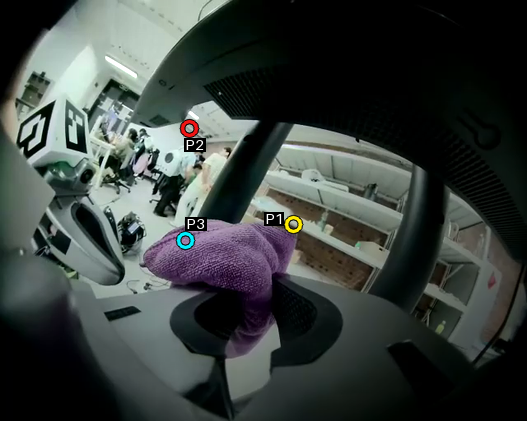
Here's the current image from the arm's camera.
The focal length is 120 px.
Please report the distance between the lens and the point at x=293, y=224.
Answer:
1.17 m
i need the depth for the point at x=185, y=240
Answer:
0.07 m
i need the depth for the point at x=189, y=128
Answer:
4.19 m
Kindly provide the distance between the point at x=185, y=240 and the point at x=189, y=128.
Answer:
6.11 m
